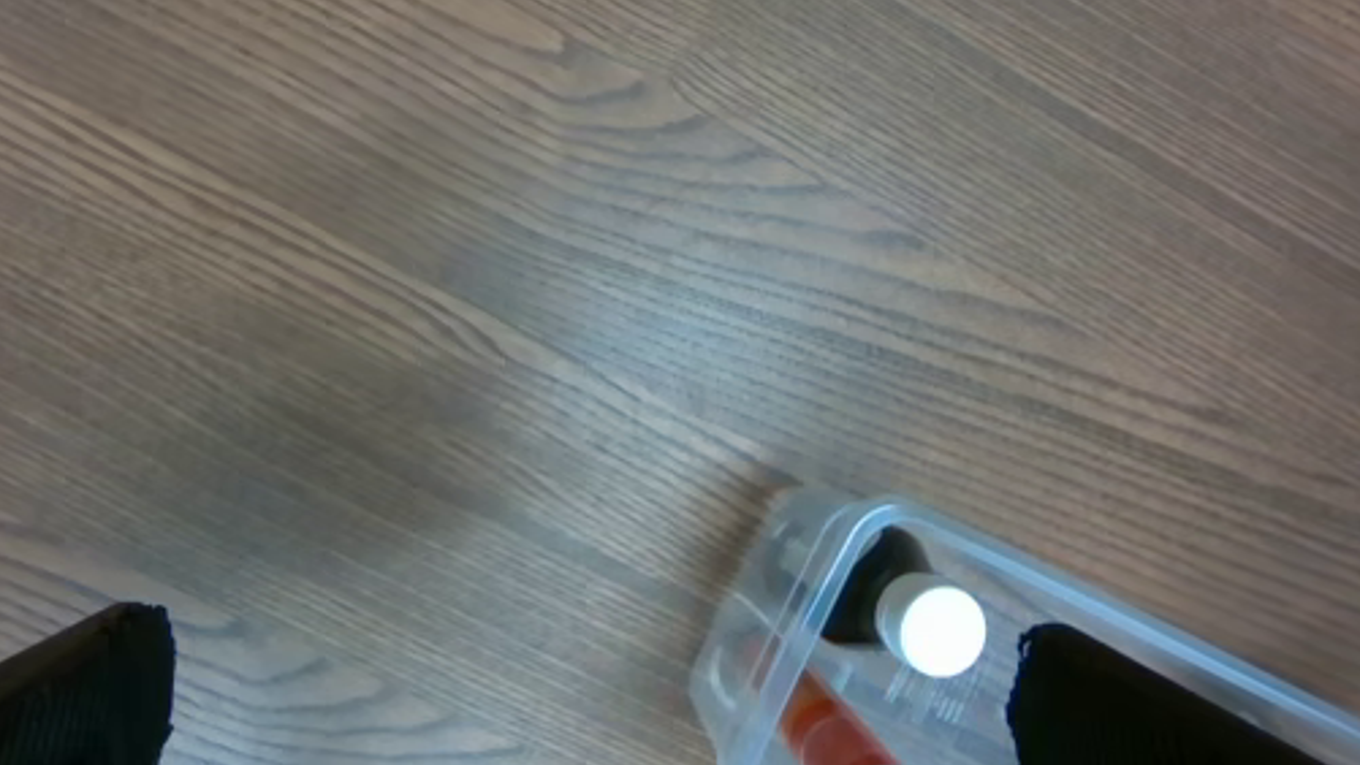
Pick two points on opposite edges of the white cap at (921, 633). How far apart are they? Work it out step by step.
Real size ≈ 2.9 cm
Edges: (901, 658), (959, 590)
Size in the image = √((959 - 901)² + (658 - 590)²) = 89 px
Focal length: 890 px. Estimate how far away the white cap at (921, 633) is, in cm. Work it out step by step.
Depth = focal length × real size / size in the image = 890 × 2.9 / 89 = 29.0 cm
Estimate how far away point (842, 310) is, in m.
0.398
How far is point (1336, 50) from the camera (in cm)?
42.9
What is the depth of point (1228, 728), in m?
0.069
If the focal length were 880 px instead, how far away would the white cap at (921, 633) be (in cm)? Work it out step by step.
Depth = focal length × real size / size in the image = 880 × 2.9 / 89 = 28.7 cm
